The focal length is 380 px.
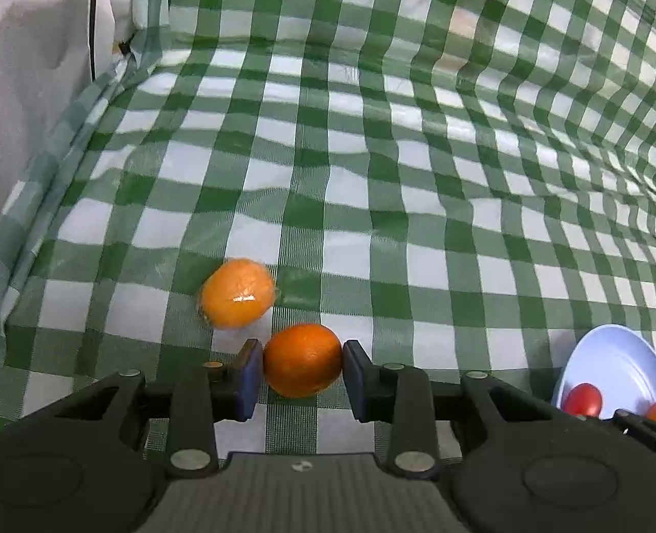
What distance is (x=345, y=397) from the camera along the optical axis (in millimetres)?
208

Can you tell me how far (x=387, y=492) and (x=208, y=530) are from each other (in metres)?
0.029

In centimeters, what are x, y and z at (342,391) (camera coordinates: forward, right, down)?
(21.0, 0.9, 7.1)

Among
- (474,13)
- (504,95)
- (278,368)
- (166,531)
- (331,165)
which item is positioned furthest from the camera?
(504,95)

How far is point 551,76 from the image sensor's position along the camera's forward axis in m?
0.390

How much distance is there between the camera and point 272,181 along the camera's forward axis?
0.882ft

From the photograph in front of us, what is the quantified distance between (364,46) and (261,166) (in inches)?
8.44

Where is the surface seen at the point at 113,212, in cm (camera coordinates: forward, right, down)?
(22.3, -14.2, -3.5)

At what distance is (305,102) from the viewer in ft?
1.092

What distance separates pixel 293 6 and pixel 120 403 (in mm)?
398

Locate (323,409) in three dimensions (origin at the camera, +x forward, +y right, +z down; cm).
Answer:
(20.1, -0.2, 7.9)

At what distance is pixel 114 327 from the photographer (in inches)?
7.37

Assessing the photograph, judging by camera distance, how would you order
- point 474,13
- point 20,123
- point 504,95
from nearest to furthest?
point 20,123 < point 474,13 < point 504,95

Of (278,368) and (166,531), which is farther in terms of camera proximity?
(278,368)

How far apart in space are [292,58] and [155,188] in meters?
0.233

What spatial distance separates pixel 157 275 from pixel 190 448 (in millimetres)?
168

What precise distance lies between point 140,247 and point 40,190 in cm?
8.6

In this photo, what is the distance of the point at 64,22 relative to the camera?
0.188m

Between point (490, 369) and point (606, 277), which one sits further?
point (606, 277)

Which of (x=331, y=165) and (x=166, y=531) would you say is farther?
(x=331, y=165)

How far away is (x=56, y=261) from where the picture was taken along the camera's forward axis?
0.194 meters

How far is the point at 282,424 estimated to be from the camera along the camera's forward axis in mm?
190

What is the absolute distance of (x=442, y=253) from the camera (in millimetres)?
278
